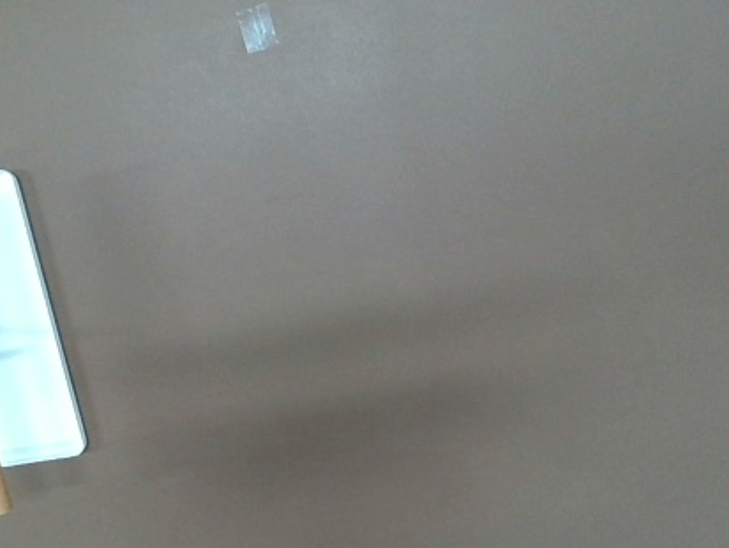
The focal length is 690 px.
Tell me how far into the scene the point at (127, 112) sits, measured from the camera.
About 0.52 m from the camera.

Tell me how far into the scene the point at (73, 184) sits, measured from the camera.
About 0.53 m from the camera.

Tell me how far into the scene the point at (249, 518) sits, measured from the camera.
About 0.58 m from the camera.

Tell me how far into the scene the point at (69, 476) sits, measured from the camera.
About 0.56 m from the camera.

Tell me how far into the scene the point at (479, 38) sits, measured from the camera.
About 0.53 m from the camera.

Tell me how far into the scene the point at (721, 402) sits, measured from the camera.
About 0.58 m from the camera.

